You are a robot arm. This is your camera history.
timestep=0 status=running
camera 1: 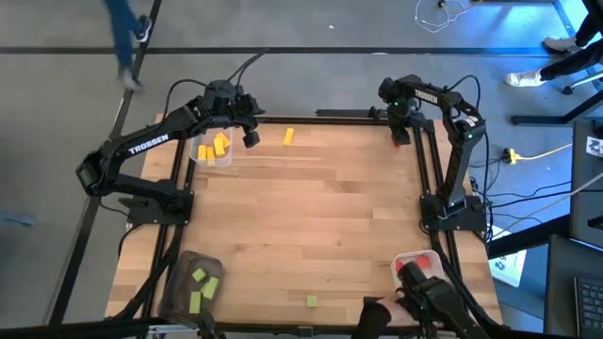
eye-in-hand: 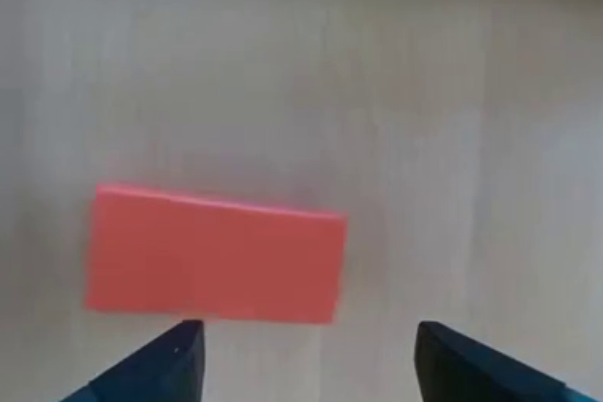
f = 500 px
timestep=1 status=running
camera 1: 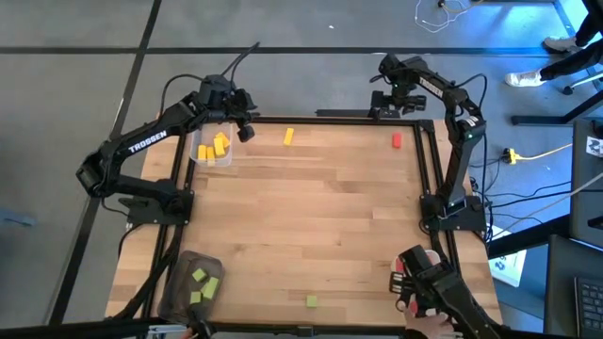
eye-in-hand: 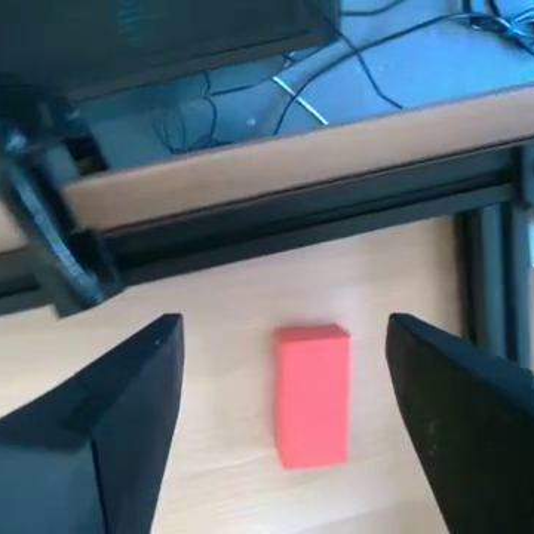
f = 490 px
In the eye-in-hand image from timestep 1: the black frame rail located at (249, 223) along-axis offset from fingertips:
68 millimetres
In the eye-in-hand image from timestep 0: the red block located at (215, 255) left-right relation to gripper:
Left
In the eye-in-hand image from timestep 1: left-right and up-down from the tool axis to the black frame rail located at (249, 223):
4 millimetres to the left, 10 millimetres up
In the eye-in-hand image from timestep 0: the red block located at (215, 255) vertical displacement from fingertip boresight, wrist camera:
14 millimetres up
